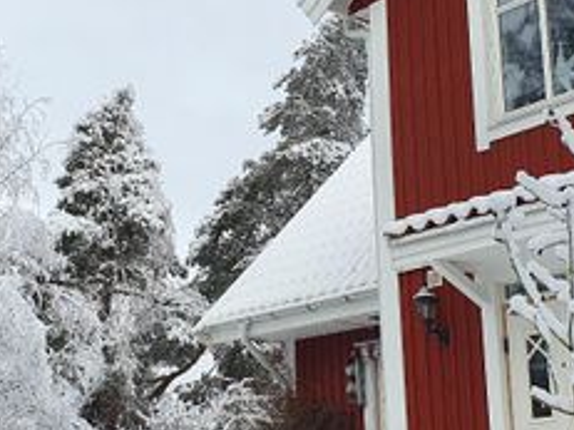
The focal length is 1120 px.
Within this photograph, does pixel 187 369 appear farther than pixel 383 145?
Yes

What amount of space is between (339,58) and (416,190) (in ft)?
62.2

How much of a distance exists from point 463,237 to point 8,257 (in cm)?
1046

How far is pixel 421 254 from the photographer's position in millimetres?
7208

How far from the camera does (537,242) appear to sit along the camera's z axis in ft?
12.9

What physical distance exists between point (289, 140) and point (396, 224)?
18261mm

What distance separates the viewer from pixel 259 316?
10.0 metres

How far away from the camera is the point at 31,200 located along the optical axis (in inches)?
645

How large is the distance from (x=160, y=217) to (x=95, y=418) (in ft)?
14.3

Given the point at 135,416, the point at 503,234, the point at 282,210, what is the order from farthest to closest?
the point at 282,210 > the point at 135,416 > the point at 503,234

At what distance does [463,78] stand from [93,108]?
1603cm

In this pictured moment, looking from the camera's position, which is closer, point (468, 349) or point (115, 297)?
point (468, 349)

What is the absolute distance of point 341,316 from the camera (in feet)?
30.7

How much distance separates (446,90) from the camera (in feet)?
25.2

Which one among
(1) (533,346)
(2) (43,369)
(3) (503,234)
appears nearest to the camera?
(3) (503,234)

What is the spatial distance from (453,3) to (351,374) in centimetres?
345

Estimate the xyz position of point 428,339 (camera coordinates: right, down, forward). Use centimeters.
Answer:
(92, 82, 746)

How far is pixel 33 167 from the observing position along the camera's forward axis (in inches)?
645

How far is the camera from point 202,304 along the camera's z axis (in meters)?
23.1

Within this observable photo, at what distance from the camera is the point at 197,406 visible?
21.4 meters

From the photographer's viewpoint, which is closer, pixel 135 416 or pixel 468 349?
pixel 468 349

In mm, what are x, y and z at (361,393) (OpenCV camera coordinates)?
(629, 1536, 9705)

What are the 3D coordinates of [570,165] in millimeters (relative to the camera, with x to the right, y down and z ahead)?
(1647, -291, 6773)
